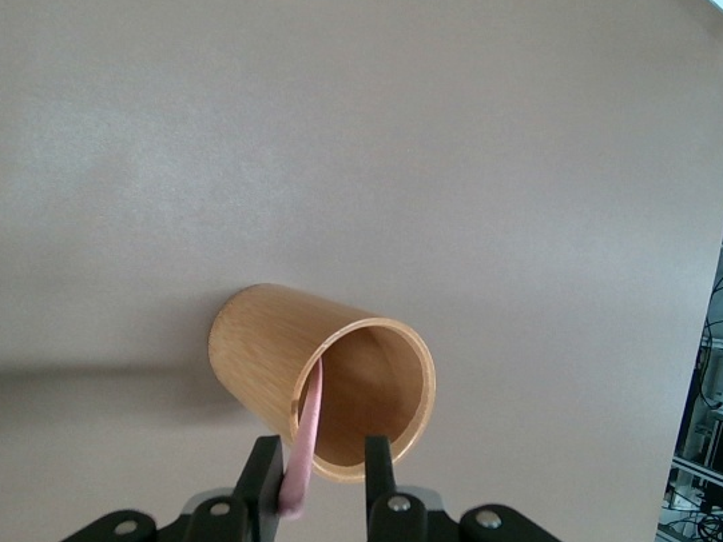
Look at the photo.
<question>I need to know if the pink chopstick at (308, 441) is closer than 280 mm to the camera. Answer in JSON.</question>
<answer>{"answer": true}</answer>
<question>Could you estimate how far the spot at (104, 310) is from the camera in millimetres? Answer in JSON.</question>
<answer>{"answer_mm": 286}</answer>
<question>Identify whichever of the spot at (480, 519) and the spot at (42, 60) lies farther from the camera. Answer in JSON.</question>
<answer>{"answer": "spot at (42, 60)"}</answer>
